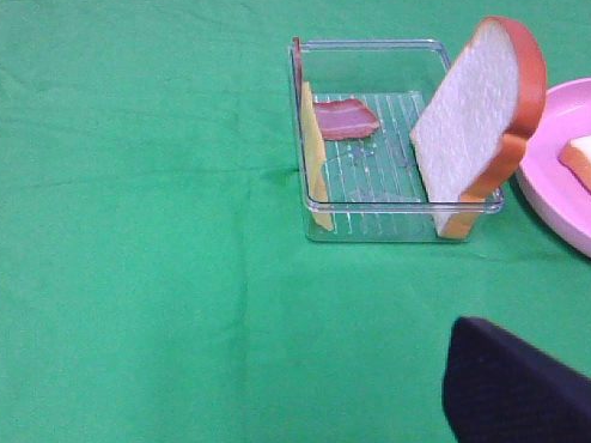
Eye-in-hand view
Question: To list the bacon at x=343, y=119 ahead of the crust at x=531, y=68 when naming things across the image from one edge to the other, which edge, right or left, do you begin at?
Answer: Left

Question: If you faced the camera, which of your ears, right or left, would be nearer to the crust?
Answer: Left

Question: Which way should the plate at x=553, y=190 slide to get farther from the centre of the photo, left or right?
Answer: Right

Question: A puck slides from the plate at x=553, y=190 horizontally toward the left border of the image. Will it go over the image's central vertical line?
Answer: Yes

